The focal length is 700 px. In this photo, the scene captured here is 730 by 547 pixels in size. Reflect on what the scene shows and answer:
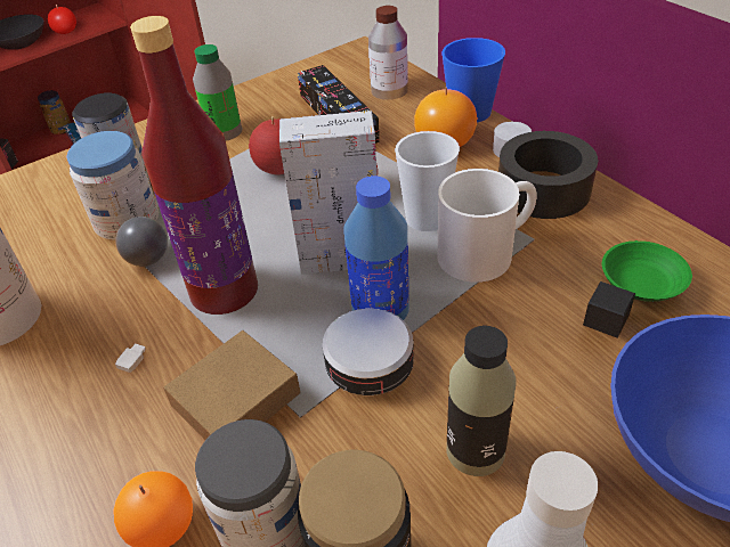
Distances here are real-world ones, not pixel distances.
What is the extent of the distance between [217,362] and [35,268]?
309mm

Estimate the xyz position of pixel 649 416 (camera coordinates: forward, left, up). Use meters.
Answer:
(0.603, -0.241, -0.122)

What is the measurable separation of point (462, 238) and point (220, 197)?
24.4cm

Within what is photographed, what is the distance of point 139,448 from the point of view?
0.618m

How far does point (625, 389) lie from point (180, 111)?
1.448ft

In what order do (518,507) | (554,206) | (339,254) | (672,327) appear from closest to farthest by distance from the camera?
(518,507)
(672,327)
(339,254)
(554,206)

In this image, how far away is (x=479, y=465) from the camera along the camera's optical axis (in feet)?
1.871

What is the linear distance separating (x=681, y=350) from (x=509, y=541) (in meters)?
0.324

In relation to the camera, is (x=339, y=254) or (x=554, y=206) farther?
(x=554, y=206)

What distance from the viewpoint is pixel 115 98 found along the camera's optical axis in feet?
2.734

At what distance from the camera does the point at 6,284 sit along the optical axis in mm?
688

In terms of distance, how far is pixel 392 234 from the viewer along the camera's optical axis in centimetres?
62.7

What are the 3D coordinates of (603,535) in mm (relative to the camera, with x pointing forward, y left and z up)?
(542, -183, -200)

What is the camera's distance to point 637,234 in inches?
30.91

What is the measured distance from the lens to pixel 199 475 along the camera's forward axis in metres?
0.462

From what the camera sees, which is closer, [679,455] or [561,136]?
[679,455]

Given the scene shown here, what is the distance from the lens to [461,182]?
0.745m
